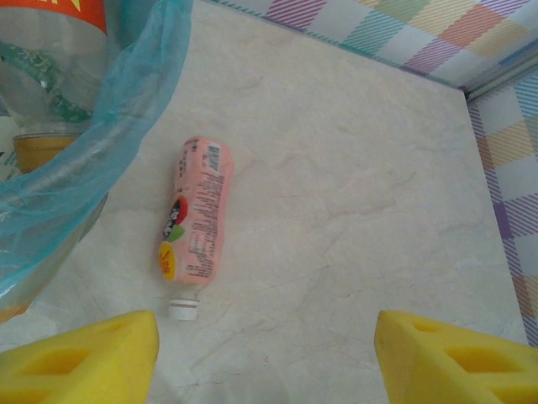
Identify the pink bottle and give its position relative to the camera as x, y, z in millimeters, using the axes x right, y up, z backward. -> (-71, -9, -357)
